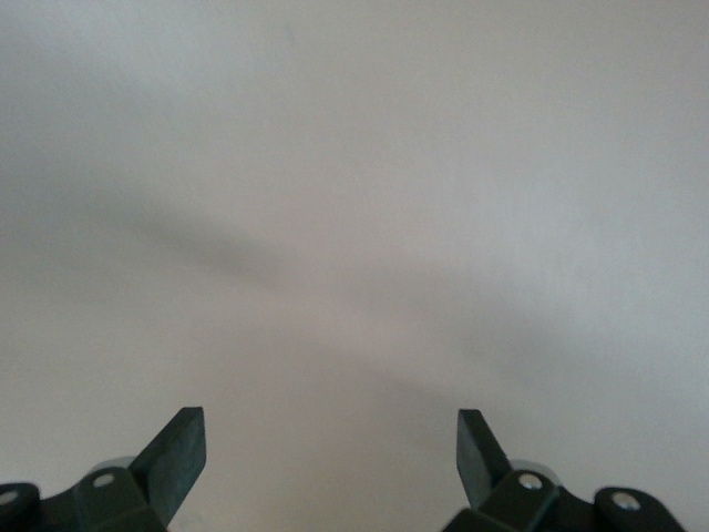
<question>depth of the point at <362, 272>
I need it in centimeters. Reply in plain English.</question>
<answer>The point at <362, 272> appears at a camera distance of 31.7 centimeters.</answer>
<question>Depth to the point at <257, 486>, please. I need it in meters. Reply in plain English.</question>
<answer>From the viewpoint of this photo, the point at <257, 486> is 0.353 meters away.</answer>
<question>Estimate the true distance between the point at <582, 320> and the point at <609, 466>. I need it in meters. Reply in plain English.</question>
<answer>The estimated distance from the point at <609, 466> to the point at <582, 320> is 0.146 meters.</answer>
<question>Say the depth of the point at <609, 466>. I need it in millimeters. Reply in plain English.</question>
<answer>Measured from the camera, the point at <609, 466> is 379 millimeters away.</answer>
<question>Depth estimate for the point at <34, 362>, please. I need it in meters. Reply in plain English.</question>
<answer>Measured from the camera, the point at <34, 362> is 0.312 meters away.</answer>
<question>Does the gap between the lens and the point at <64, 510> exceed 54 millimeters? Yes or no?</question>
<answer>Yes</answer>
